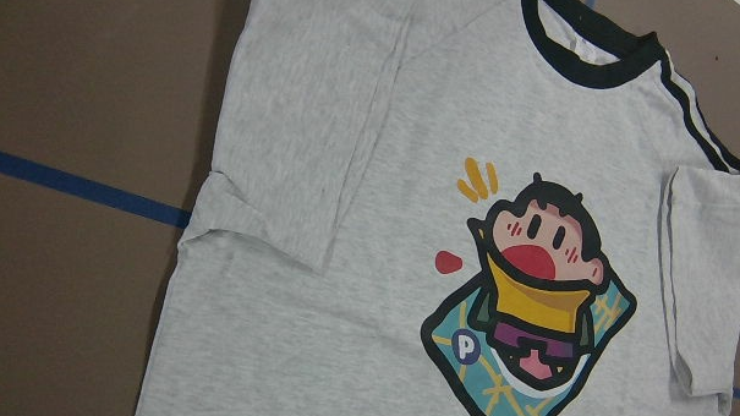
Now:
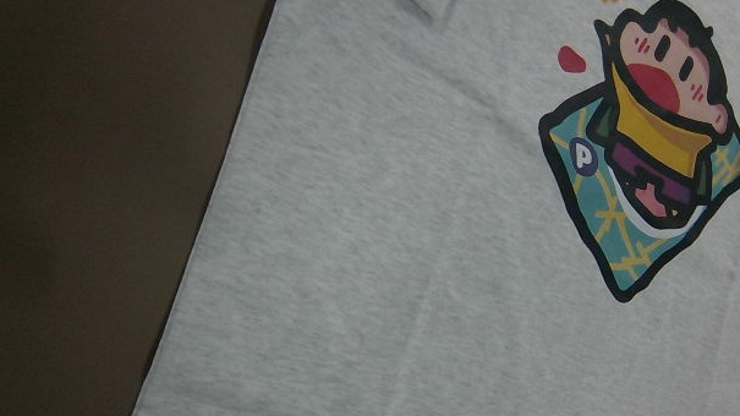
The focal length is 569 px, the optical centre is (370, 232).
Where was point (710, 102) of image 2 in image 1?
[584, 259]
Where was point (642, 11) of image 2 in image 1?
[512, 199]
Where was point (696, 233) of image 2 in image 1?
[582, 381]
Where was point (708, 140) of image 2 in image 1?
[586, 293]
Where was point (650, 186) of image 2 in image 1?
[533, 352]
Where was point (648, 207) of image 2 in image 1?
[533, 373]
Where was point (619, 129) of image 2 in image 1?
[499, 309]
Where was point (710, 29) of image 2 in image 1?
[579, 196]
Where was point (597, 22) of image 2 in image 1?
[470, 221]
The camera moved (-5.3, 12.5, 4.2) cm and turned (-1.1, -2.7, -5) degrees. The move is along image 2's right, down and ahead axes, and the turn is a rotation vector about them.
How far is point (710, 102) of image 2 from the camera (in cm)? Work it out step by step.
Same point in image 1: (584, 259)
Lens distortion: small
With the camera's turn undone = (584, 259) rotated by (1.1, 2.7, 5) degrees = (612, 269)
Shift in y = 269 - 102 = 167 px
Pixels from centre = 269 - 232 = 37 px
Depth = (focal length × move down - pixels from centre × move ahead) / shift = (569 × 12.5 - 37 × 4.2) / 167 = (7112.5 - 155.4) / 167 = 6957.1 / 167 = 41.7 cm
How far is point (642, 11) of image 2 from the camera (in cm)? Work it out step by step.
Same point in image 1: (512, 199)
Lens distortion: small
With the camera's turn undone = (512, 199) rotated by (1.1, 2.7, 5) degrees = (544, 201)
Shift in y = 201 - 11 = 190 px
Pixels from centre = 201 - 232 = -31 px
Depth = (focal length × move down - pixels from centre × move ahead) / shift = (569 × 12.5 - (-31) × 4.2) / 190 = (7112.5 - (-130.2)) / 190 = 7242.7 / 190 = 38.1 cm
